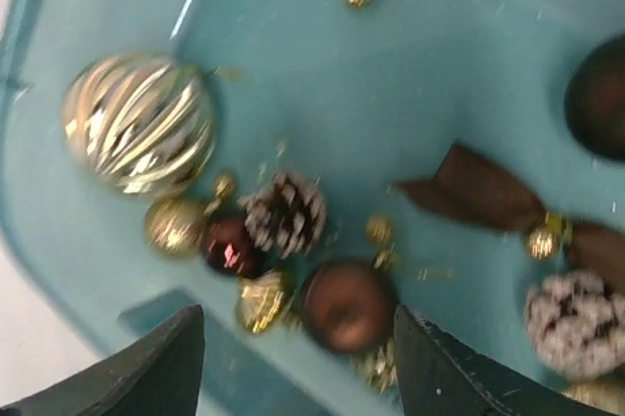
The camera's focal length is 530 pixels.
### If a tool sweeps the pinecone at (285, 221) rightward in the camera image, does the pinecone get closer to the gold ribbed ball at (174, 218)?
No.

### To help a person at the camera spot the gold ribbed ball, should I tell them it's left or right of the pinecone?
Left.

